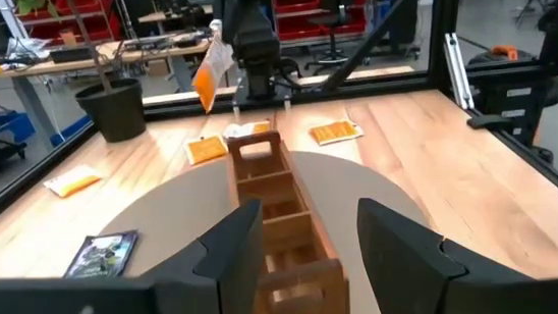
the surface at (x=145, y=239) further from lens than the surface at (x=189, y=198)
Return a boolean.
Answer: false
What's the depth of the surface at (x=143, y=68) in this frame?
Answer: 367.0 centimeters or so.
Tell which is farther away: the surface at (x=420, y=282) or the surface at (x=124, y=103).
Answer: Probably the surface at (x=124, y=103).
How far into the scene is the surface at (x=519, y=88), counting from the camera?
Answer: Somewhere near 64.9 centimeters.
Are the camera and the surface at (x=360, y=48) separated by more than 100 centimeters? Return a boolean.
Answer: false
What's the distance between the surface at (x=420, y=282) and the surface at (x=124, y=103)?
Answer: approx 64.9 centimeters
